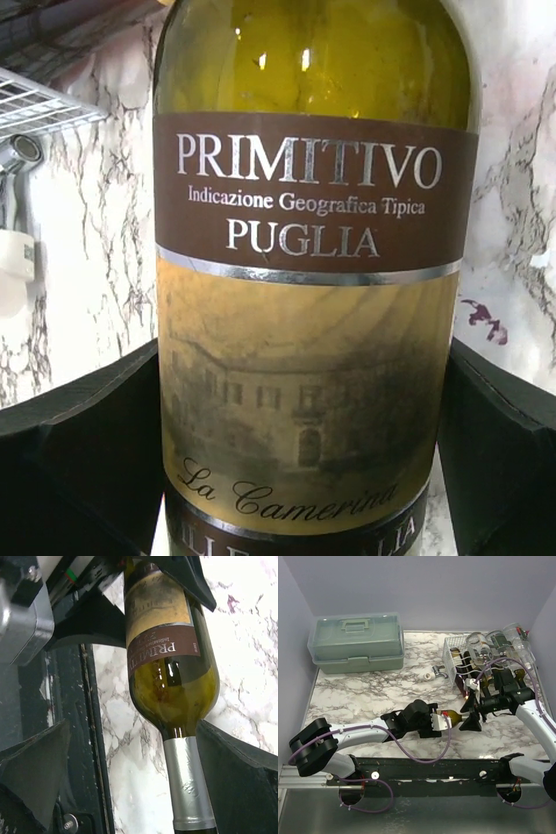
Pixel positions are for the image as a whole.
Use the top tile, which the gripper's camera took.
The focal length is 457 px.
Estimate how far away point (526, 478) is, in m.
0.07
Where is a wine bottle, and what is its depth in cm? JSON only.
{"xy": [312, 288], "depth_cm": 8.1}
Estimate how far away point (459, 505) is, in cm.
10.9
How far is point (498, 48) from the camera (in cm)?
19.8
